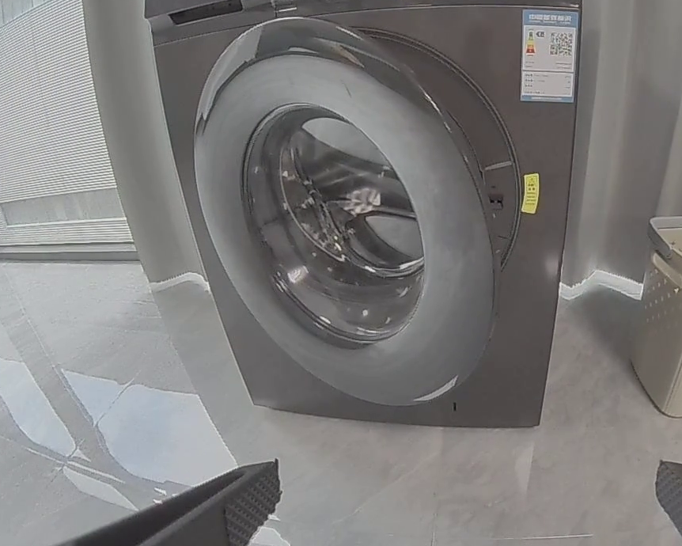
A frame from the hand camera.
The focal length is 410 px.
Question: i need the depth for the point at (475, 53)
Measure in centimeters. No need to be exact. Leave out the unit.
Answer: 42

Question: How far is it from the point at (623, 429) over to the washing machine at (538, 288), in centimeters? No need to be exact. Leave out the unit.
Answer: 39

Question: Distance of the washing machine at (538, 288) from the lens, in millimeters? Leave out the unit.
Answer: 539

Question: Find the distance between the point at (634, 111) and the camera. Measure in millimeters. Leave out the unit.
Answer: 824

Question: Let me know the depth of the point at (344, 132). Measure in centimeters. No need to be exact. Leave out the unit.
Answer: 55

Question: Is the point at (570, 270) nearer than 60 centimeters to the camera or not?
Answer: no

